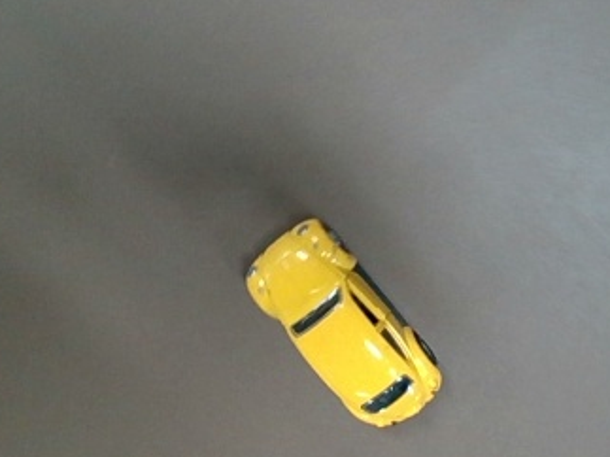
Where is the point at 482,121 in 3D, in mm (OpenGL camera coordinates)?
(81, 49, -328)

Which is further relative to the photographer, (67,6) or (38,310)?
(38,310)

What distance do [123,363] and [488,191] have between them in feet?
0.659

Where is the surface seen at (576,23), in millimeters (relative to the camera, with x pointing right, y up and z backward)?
(120, 91, -313)

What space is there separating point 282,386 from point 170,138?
13.1cm

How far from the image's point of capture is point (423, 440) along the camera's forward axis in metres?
0.352

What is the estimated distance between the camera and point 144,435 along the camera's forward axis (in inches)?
15.08

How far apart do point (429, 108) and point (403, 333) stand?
0.337ft

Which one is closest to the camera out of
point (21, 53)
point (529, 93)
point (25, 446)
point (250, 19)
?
point (529, 93)

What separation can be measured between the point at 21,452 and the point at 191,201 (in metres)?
0.163

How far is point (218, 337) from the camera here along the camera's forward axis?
368 mm

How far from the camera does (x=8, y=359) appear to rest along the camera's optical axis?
39.0 centimetres

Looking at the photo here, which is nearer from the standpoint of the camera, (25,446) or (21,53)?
(21,53)

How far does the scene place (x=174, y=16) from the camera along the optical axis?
351 mm

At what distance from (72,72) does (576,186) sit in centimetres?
24.2

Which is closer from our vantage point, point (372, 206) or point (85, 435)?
point (372, 206)

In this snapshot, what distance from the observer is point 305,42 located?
340 millimetres

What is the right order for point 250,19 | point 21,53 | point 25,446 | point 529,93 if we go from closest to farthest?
point 529,93 < point 250,19 < point 21,53 < point 25,446

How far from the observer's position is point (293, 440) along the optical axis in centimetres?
36.7

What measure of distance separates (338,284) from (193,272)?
0.086 meters

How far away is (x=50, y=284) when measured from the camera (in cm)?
38.2

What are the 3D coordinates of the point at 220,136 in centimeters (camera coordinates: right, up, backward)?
(-3.9, 4.3, -35.4)

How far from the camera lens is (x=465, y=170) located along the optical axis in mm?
333
